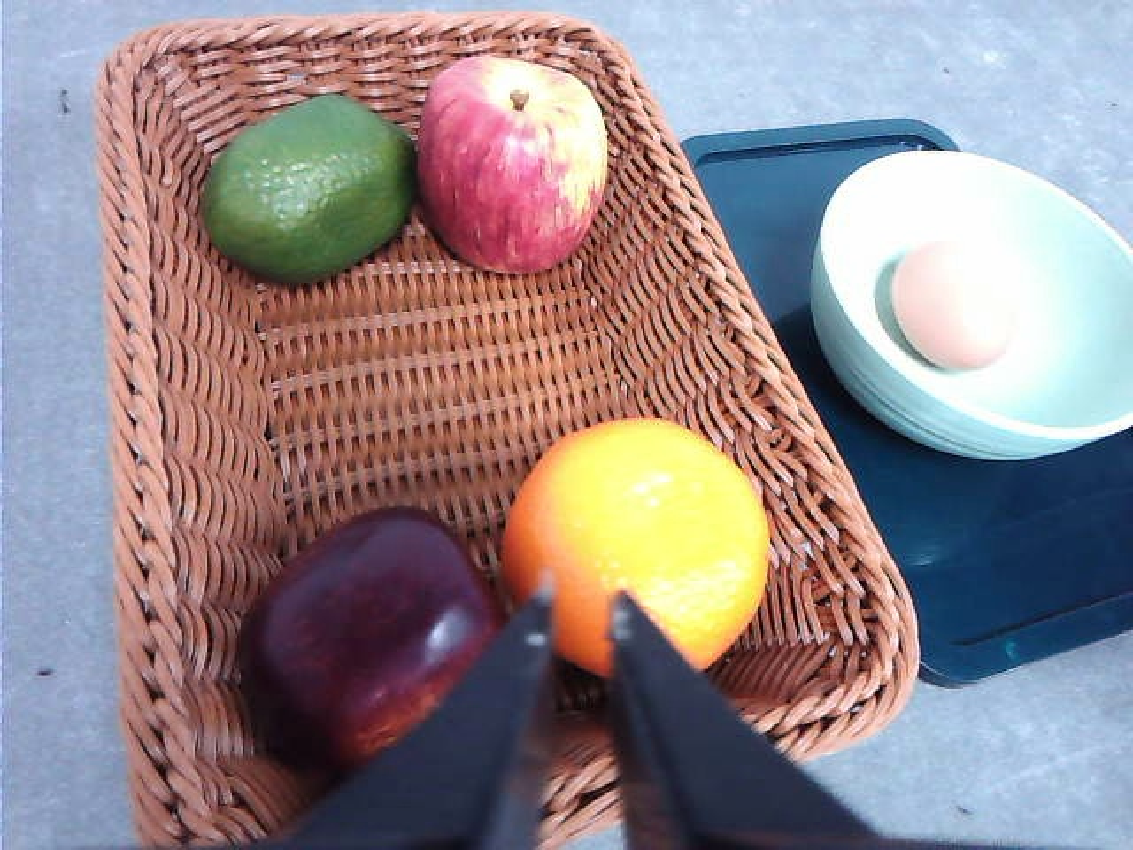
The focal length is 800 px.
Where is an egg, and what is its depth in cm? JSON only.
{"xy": [958, 287], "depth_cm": 33.8}
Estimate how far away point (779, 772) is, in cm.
7.8
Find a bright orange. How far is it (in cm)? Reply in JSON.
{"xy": [634, 505], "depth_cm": 21.8}
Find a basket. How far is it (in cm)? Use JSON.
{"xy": [277, 411], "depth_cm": 28.3}
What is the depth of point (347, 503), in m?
0.267
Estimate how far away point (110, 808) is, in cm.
22.3
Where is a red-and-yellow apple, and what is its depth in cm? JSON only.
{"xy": [514, 131], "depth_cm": 27.3}
